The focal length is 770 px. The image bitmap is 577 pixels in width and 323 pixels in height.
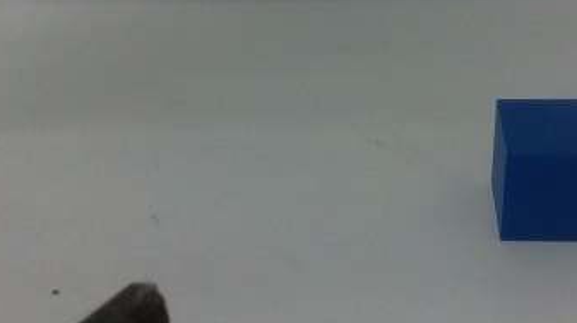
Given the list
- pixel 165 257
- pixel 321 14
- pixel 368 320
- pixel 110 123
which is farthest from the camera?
pixel 321 14

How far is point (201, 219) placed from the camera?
1.327 ft

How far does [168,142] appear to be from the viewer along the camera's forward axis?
1.530 ft

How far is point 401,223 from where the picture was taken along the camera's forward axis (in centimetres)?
38.8

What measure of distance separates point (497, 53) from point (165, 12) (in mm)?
267

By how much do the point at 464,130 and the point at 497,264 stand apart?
0.116 metres

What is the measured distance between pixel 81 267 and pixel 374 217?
143mm

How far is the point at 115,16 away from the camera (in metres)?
0.630

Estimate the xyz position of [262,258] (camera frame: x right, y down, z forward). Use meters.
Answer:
(-0.012, 0.046, 0.375)

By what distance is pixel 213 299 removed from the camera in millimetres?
356

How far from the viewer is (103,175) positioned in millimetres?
443

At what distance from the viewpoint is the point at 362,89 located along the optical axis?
50.3 cm

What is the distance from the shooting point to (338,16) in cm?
60.3

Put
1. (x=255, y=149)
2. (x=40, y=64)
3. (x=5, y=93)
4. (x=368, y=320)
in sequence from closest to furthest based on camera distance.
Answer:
(x=368, y=320) → (x=255, y=149) → (x=5, y=93) → (x=40, y=64)

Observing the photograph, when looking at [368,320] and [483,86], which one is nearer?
[368,320]

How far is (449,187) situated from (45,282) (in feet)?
0.671

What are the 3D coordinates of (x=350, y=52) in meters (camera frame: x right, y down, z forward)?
(0.044, -0.079, 0.552)

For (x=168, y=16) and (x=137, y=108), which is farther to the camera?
(x=168, y=16)

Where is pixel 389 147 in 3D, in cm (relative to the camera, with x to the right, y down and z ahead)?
(5.8, -0.8, 44.3)

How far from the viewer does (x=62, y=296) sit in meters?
0.367

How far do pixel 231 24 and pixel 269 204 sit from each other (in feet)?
0.775

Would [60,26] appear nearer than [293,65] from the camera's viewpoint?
No

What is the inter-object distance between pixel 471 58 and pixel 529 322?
24.8cm
